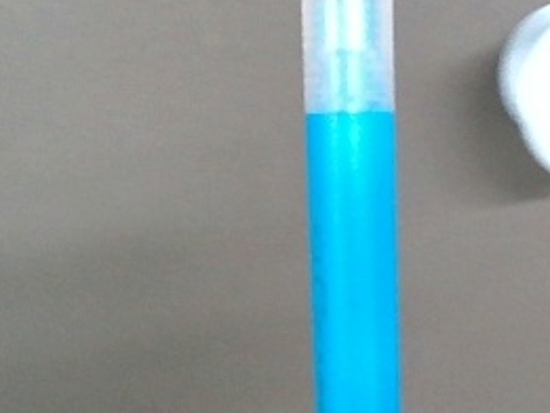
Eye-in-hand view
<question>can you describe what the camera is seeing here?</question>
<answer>a bright blue, pen-like object with a see-through section at the top runs up and down the photo on a plain grey-brown surface. part of a rounded white object pokes in at the right edge. the picture is a bit blurry.</answer>
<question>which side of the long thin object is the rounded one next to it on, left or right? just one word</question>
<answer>right</answer>
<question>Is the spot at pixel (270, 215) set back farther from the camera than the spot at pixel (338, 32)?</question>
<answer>Yes</answer>
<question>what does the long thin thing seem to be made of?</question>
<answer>it looks like it's made of plastic.</answer>
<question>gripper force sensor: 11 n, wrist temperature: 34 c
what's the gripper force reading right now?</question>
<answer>11 n</answer>
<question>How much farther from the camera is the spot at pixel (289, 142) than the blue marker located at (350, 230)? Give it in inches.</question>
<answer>13.6</answer>
